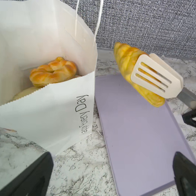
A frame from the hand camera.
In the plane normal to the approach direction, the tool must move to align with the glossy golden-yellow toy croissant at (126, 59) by 0.031 metres to the right and 0.028 metres up.
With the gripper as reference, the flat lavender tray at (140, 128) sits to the right.
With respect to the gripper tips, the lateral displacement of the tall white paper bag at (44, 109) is 0.087 metres to the left.
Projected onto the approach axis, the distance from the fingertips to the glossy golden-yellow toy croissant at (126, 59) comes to 0.173 metres.
